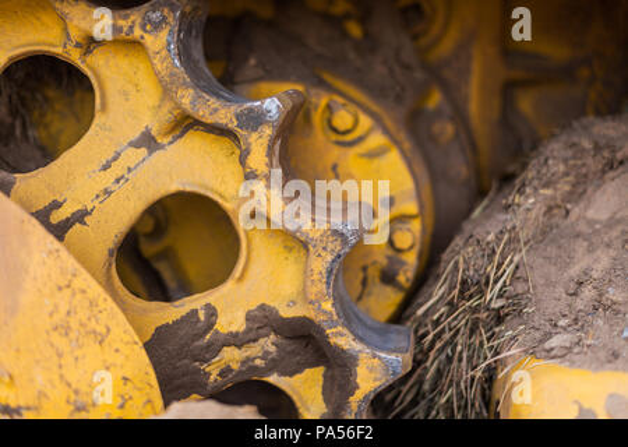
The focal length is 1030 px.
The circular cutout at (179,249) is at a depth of 95.0 centimeters.
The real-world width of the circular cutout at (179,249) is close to 11.5 centimeters.
